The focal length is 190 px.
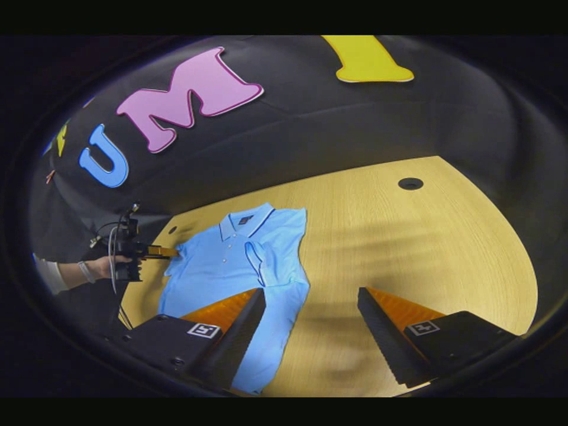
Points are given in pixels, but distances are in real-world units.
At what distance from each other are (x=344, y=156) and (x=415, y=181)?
0.206 m

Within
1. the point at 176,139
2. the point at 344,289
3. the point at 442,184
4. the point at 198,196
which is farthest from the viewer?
the point at 198,196

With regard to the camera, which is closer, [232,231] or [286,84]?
[286,84]

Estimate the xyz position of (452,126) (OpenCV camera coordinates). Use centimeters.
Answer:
(44.0, -27.6, 30.3)

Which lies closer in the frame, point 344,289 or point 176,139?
point 344,289

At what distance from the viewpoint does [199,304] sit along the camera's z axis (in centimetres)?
33.0

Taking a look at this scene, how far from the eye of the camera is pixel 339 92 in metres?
0.313

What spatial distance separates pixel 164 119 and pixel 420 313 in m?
0.601

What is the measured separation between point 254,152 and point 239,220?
0.703 feet

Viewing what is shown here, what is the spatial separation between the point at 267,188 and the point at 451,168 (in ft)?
1.815

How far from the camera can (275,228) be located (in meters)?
0.418

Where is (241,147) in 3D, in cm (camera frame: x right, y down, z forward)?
(-11.8, -19.6, 46.8)

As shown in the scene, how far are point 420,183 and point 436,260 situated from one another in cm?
22.3

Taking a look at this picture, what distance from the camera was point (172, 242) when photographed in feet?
2.056

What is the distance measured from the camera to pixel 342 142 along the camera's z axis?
43.6 centimetres

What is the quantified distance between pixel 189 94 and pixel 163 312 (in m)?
0.604

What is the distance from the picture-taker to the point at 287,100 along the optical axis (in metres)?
0.345

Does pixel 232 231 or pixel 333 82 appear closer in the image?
pixel 333 82

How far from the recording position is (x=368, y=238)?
0.968 feet

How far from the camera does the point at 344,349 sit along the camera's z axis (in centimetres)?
17.2

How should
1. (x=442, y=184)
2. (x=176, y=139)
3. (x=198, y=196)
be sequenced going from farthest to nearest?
(x=198, y=196) > (x=176, y=139) > (x=442, y=184)

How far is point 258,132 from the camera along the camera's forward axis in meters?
0.428

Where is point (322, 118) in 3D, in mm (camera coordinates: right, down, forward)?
(81, -250, 379)
